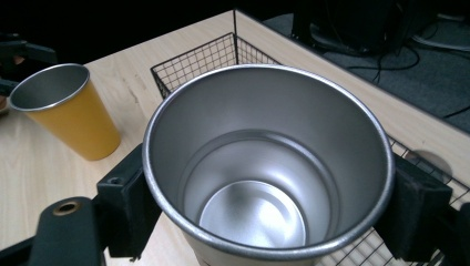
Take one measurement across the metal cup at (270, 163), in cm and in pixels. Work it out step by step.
True span ≈ 6.6 cm
Opposite edges: (144, 166), (393, 162)
Apparent span = √((393 - 144)² + (166 - 162)²) = 249 px
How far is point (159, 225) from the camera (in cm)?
27.2
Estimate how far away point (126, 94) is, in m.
0.433
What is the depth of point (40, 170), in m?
0.338
